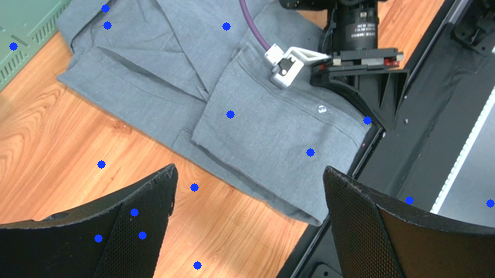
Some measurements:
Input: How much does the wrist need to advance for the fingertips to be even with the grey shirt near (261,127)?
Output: 0.153 meters
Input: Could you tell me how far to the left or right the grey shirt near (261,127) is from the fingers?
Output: 0.014 meters to the right
